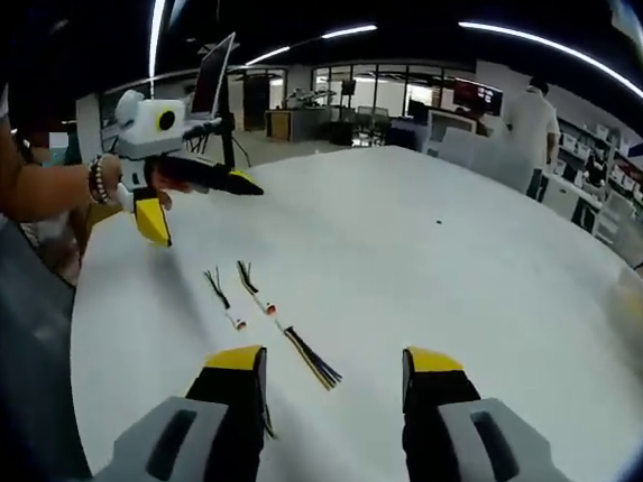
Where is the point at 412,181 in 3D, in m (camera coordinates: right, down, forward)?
(0.244, -0.163, 0.592)

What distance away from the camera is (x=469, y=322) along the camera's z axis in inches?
8.25

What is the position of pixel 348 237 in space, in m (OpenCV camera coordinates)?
(0.039, -0.006, 0.343)

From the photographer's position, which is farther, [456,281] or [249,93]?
[249,93]

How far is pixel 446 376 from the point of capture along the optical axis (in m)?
0.074

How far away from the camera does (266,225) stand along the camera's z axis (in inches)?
14.39

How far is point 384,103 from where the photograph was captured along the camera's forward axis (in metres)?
4.920

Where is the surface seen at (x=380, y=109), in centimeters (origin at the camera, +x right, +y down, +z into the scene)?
(127.7, -289.8, 449.6)

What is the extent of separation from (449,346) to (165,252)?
1.250 ft

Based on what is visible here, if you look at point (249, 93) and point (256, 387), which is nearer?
point (256, 387)

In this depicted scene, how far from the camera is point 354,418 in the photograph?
5.42 inches

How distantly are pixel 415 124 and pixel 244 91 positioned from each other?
4.040 m

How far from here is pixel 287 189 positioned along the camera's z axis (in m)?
0.491

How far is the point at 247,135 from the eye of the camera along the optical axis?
16.229 feet

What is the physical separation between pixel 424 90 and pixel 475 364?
5.993m

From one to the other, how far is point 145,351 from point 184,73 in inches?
247.75

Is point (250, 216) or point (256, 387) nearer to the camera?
point (256, 387)

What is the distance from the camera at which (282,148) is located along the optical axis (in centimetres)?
402.6

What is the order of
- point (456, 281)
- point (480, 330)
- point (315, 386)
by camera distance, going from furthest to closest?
point (456, 281) → point (480, 330) → point (315, 386)

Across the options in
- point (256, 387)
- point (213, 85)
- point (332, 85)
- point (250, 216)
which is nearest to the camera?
point (256, 387)

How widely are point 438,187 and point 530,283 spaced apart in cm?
37.0

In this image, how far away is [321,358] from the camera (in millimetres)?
183

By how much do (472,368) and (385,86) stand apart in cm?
615.9
